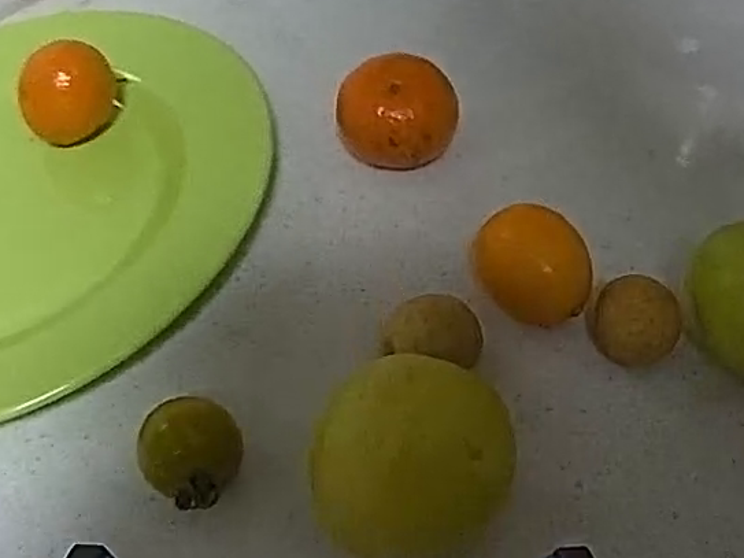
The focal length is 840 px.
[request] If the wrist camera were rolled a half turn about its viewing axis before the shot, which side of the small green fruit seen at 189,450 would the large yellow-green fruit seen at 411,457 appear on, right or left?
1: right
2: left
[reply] 2
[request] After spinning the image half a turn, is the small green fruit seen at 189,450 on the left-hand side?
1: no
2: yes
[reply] 1
